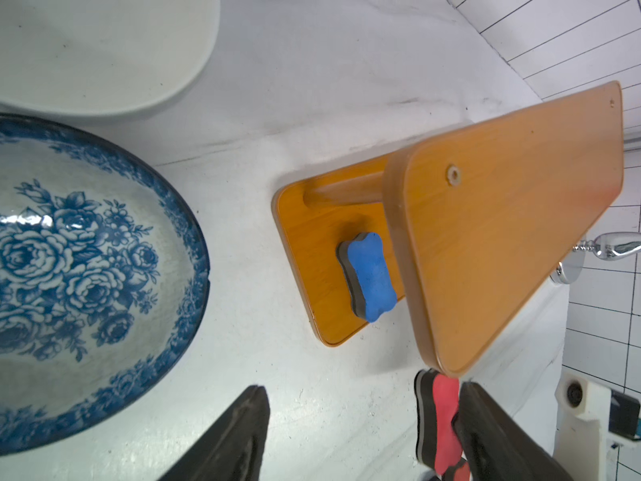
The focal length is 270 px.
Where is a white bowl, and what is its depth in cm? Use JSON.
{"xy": [82, 55], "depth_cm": 14.6}
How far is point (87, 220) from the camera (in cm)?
14.1
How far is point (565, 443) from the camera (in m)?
0.21
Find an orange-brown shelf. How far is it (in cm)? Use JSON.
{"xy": [499, 228], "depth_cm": 13.2}
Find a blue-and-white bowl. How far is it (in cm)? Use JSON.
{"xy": [62, 270], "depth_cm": 13.9}
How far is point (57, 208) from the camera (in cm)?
13.3
